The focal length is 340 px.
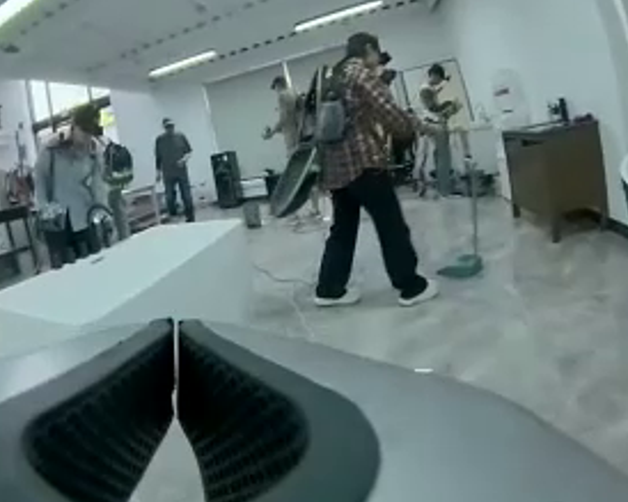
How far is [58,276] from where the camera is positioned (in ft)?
4.534

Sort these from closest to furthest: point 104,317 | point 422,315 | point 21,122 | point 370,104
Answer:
point 104,317
point 370,104
point 422,315
point 21,122

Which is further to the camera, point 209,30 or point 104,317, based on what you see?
point 209,30

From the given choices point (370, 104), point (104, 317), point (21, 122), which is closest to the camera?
point (104, 317)

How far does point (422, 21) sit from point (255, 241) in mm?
4115

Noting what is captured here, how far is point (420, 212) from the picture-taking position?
4119 mm

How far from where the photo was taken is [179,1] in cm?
297.6

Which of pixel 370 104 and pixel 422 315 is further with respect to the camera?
pixel 422 315

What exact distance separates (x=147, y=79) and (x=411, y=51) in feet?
13.031

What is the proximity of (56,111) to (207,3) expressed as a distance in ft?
8.501

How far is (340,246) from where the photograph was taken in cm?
215.7

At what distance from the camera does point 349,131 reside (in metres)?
1.826

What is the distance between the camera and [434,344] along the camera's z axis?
176.0 centimetres

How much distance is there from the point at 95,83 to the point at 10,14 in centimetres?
213.0

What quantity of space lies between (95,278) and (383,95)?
5.458 feet

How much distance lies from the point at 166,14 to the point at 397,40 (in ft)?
11.416

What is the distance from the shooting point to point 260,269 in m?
3.011

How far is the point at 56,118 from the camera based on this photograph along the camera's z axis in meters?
3.507

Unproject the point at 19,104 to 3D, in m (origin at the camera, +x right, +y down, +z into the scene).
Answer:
(-3.898, -1.834, 3.222)

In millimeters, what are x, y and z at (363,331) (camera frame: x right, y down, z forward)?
(260, 414, 1949)

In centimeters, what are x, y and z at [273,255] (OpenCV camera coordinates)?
(-36.1, 4.7, 329.8)

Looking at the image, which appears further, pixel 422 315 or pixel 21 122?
pixel 21 122

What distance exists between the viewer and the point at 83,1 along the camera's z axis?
215.8cm
